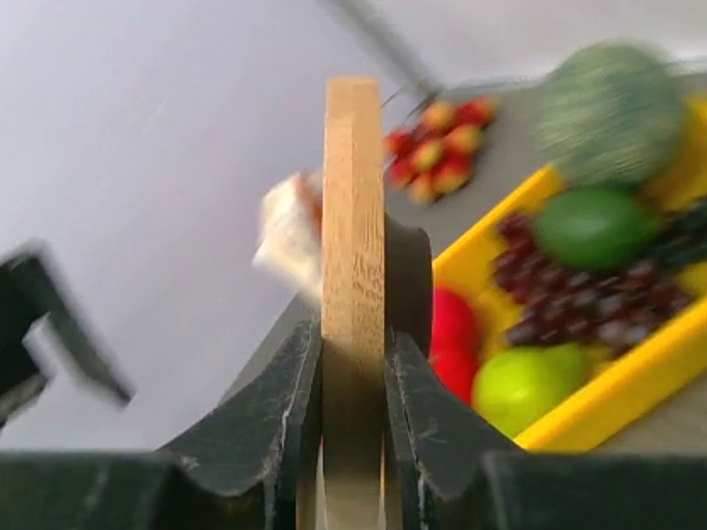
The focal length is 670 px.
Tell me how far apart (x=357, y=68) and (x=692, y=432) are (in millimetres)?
753

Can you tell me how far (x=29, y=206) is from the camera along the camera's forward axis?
2.825 feet

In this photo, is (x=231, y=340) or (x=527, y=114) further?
(x=231, y=340)

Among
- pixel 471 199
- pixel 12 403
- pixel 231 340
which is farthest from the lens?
pixel 231 340

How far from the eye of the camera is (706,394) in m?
0.436

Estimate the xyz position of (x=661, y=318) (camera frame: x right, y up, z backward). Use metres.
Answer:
(0.210, -0.036, -0.448)

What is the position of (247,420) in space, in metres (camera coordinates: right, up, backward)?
(-0.014, -0.021, -0.089)

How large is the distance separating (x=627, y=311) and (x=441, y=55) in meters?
0.630

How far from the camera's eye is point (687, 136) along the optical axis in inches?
20.12

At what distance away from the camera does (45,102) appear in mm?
843

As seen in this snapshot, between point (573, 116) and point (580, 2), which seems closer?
point (573, 116)

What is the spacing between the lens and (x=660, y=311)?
1.483ft

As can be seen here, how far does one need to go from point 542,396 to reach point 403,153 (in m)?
0.441

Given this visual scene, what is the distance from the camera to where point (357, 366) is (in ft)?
0.416

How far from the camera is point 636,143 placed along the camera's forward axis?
0.477m

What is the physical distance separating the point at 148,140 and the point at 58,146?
11.4 centimetres

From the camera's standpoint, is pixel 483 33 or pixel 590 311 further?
pixel 483 33

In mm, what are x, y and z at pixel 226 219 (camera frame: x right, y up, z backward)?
(-185, 66, -979)

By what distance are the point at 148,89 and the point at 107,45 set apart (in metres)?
0.073

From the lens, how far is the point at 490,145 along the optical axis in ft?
2.702

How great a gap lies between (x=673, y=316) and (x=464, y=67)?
0.616 meters

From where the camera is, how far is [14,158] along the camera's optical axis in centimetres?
84.2

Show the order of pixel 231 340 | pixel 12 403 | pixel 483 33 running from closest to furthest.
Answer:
pixel 12 403, pixel 483 33, pixel 231 340
